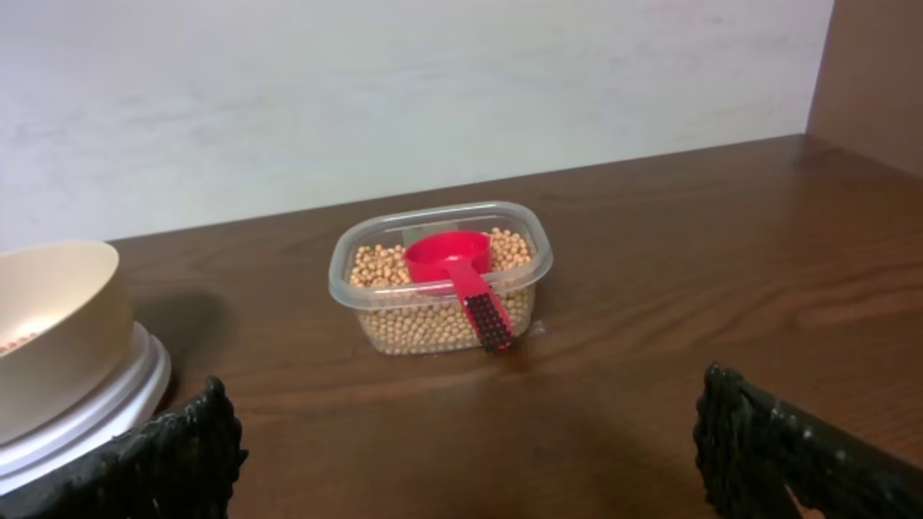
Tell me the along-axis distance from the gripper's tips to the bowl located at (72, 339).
15.1 cm
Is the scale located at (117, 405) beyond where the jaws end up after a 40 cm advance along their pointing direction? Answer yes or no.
no
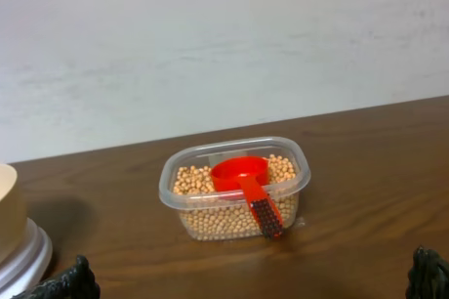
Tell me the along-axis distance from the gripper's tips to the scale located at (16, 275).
16.4 cm
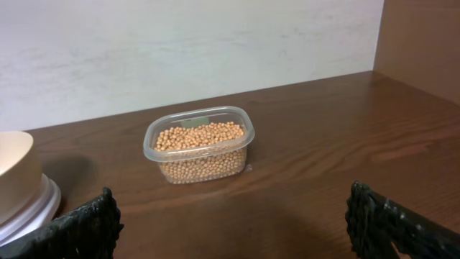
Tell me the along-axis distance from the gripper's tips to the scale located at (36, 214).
14.9 cm
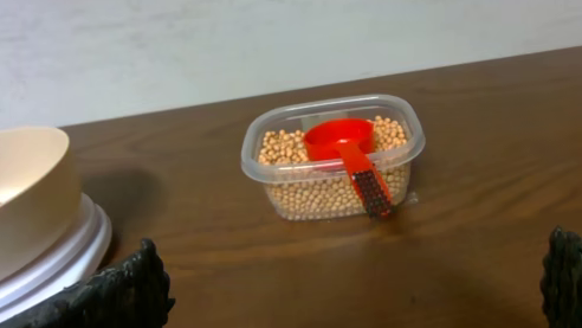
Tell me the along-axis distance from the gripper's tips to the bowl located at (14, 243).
13.9 cm
